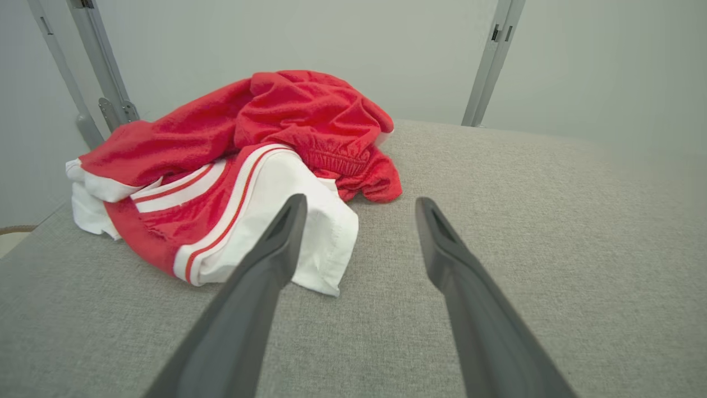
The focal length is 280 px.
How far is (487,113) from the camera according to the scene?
0.736 m

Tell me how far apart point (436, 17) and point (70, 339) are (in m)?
0.741

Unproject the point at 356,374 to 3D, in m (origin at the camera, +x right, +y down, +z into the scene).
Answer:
(0.001, 0.102, 0.160)

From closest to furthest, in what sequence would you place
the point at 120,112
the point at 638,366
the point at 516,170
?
the point at 638,366 → the point at 516,170 → the point at 120,112

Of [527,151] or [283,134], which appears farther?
[527,151]

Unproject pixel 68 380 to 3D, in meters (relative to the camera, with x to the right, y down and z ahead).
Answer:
(-0.163, 0.104, 0.146)

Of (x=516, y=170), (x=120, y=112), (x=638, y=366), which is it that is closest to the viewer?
(x=638, y=366)

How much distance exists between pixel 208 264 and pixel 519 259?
9.12 inches

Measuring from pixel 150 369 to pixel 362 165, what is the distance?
0.196m

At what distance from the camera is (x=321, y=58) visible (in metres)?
0.633

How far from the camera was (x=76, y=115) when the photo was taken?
0.596 meters

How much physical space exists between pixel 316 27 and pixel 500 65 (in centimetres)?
45.3

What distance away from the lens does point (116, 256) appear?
0.203 m

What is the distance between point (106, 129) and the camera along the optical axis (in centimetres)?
68.0

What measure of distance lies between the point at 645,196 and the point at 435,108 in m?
0.491

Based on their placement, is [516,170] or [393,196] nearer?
[393,196]

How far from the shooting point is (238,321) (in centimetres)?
6.2

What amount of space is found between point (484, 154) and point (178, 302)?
1.163 ft

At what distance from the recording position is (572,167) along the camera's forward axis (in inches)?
13.57

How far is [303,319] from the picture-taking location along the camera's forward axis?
0.179 m

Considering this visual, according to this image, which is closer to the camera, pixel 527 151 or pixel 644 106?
pixel 527 151

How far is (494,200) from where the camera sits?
10.77 inches

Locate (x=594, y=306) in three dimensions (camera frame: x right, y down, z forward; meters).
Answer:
(0.177, 0.079, 0.195)
